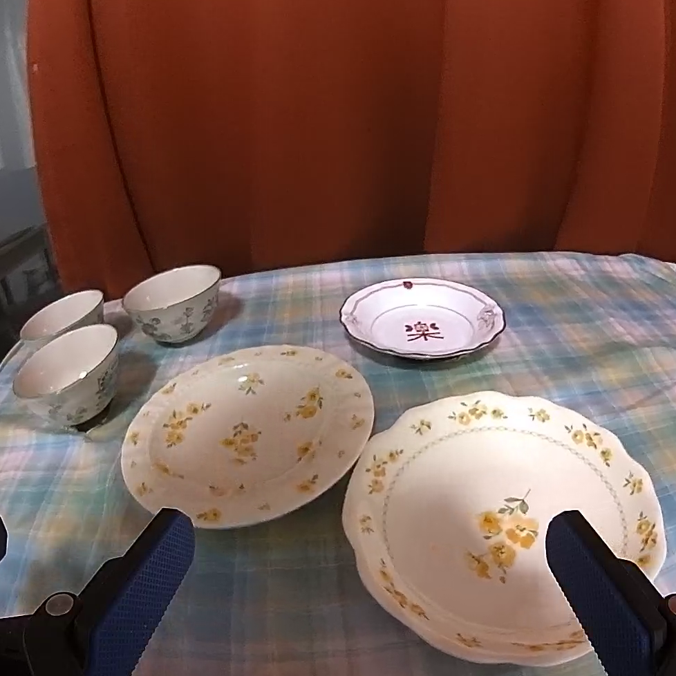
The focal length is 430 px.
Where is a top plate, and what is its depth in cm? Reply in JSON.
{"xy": [424, 319], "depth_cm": 48.4}
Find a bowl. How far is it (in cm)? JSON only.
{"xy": [177, 303], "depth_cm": 41.4}
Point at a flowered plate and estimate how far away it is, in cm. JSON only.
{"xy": [454, 497], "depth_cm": 28.5}
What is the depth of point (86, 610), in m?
0.059
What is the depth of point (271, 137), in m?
0.490
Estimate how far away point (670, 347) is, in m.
0.421
